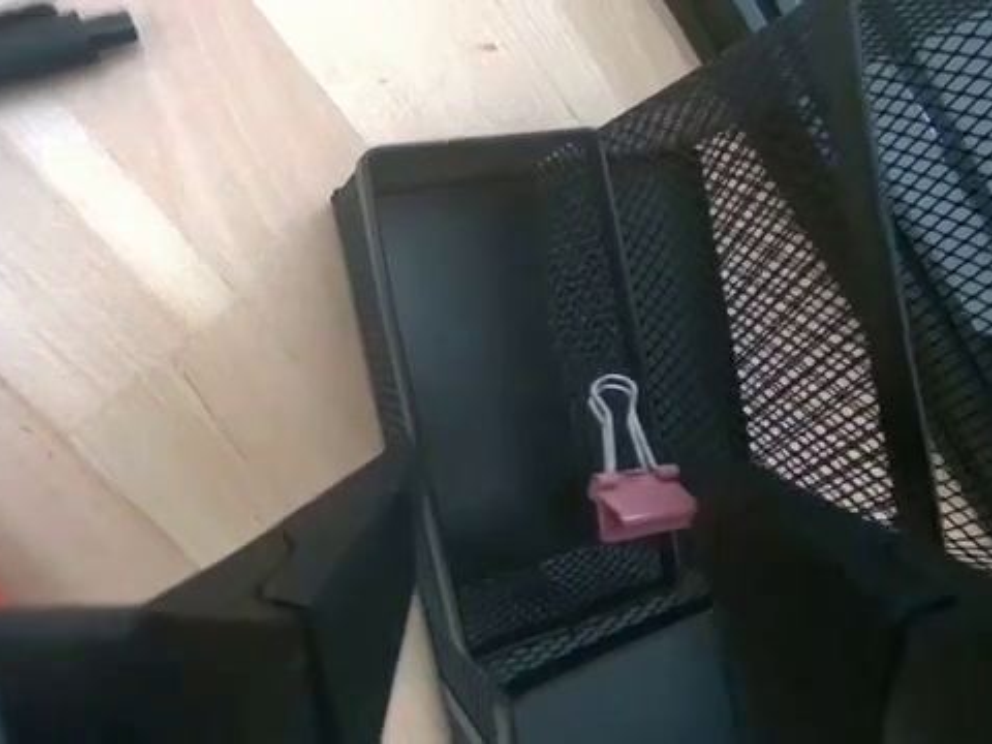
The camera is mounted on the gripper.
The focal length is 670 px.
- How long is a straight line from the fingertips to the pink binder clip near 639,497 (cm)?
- ~1.7 centimeters
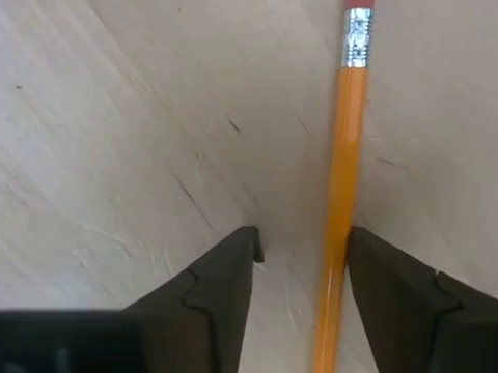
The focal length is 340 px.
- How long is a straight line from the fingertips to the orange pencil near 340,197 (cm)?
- ~2.9 centimeters
